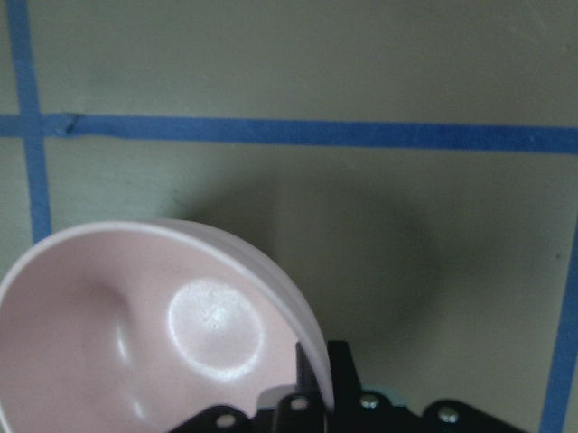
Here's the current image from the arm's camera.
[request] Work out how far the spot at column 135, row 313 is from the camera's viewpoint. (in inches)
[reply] 7.1 inches or so.
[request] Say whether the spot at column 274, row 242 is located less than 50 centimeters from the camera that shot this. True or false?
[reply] true
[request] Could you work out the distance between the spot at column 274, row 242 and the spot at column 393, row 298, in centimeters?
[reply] About 5.8 centimeters.
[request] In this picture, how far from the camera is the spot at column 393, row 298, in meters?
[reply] 0.185 meters, roughly.
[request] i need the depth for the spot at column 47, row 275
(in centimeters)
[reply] I'd estimate 14.2 centimeters.
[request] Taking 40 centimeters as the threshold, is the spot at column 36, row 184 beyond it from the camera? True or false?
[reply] false
